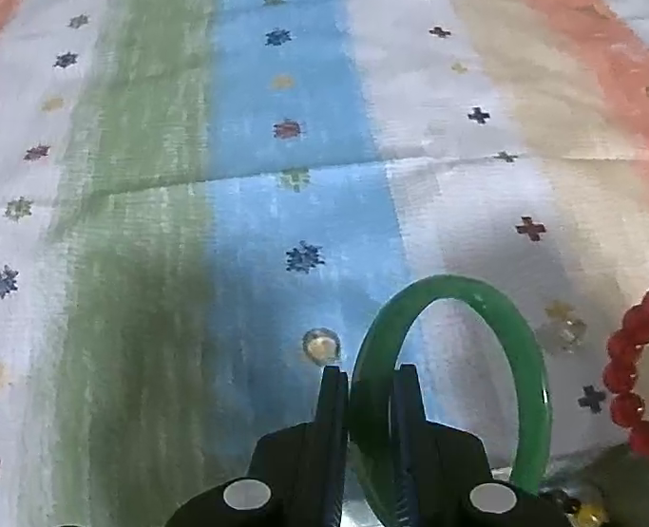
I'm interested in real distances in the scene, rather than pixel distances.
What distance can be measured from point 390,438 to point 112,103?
1.287 feet

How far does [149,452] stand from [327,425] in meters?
0.201

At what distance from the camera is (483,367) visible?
30.4 centimetres

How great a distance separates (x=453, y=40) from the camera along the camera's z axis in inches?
18.77

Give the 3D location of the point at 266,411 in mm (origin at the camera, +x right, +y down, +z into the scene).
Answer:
(-30, 75, 290)

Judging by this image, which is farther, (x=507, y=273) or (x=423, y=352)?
(x=507, y=273)

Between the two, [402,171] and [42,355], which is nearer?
[42,355]

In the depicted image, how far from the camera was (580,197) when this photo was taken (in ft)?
1.211

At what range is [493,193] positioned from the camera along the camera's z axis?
0.368m

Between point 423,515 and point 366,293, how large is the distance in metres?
0.255

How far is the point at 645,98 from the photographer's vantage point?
0.442m

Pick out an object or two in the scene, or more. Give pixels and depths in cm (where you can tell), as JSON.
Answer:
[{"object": "green bangle", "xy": [459, 288]}, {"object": "red bead bracelet", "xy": [617, 378]}, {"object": "striped bedspread", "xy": [130, 150], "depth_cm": 39.4}]

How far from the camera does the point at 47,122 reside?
41.0cm

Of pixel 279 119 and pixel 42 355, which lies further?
pixel 279 119

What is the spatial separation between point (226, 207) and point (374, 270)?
10.3 cm

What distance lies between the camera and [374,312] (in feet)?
1.066

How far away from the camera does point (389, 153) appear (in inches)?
15.42

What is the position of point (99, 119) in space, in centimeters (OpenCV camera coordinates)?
(-17.3, -10.8, 41.3)
